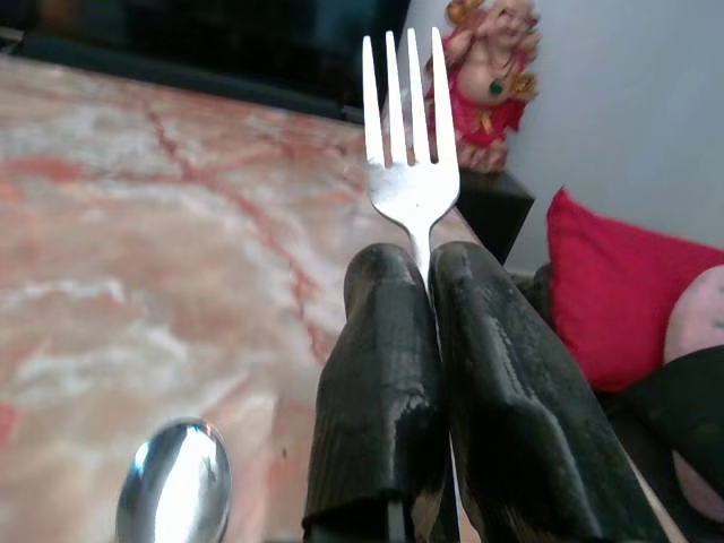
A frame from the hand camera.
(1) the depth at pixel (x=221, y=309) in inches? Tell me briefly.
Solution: About 11.7 inches.
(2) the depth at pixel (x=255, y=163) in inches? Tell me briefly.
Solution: About 20.9 inches.
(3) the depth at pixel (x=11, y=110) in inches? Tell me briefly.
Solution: About 19.9 inches.
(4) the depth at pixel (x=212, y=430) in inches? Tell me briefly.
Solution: About 7.8 inches.
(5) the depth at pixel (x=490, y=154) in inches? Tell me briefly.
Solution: About 53.9 inches.
